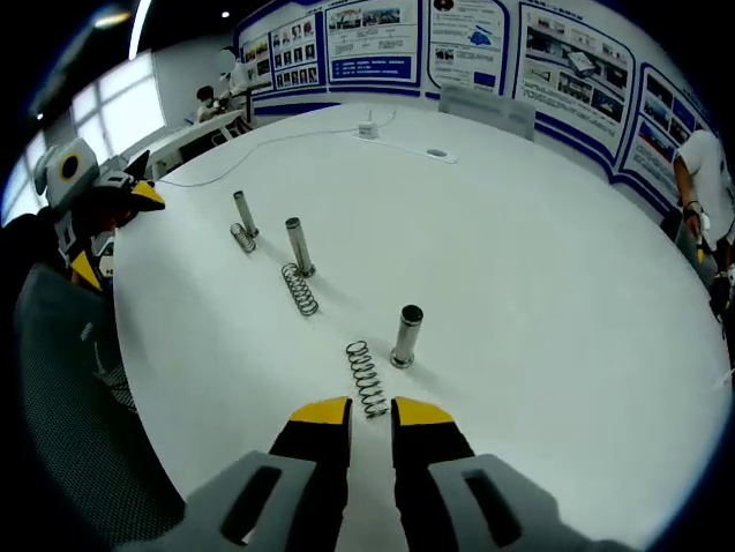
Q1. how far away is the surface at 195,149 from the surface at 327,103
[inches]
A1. approx 64.9 inches

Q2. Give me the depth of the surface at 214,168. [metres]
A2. Roughly 0.462 metres.

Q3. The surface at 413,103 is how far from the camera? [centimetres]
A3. 186.1 centimetres or so.

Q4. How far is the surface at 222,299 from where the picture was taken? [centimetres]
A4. It's roughly 20.1 centimetres from the lens.

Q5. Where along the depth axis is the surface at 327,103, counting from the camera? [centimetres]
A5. Somewhere near 244.8 centimetres.

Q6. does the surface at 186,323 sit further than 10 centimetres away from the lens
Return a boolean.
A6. True

